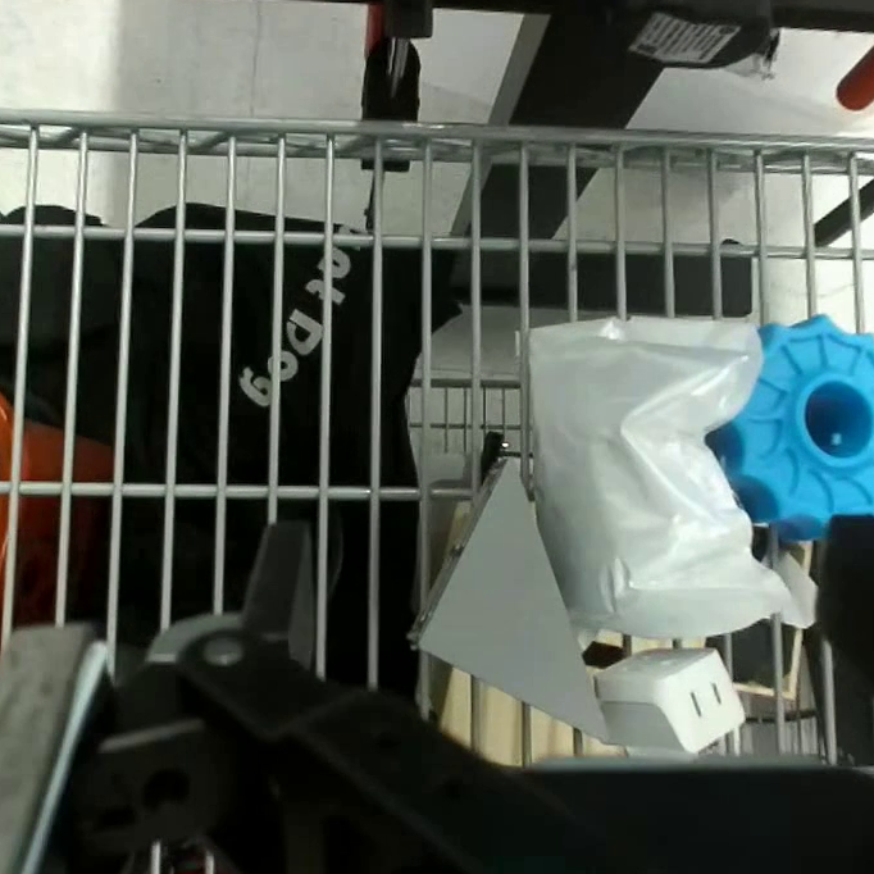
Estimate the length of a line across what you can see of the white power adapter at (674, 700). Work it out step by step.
True size ~ 4.8 cm
Edges: (609, 722), (732, 681)
Size in the image = sqrt((732 - 609)**2 + (722 - 681)**2) = 130 px
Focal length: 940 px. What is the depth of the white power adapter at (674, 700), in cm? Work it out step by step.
Depth = focal length * true size / size in the image = 940 * 4.8 / 130 = 34.7 cm
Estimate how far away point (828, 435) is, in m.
0.358
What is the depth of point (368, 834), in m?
0.086
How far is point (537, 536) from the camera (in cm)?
33.5
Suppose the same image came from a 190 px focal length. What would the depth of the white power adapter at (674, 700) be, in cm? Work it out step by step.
Depth = focal length * true size / size in the image = 190 * 4.8 / 130 = 7.0 cm
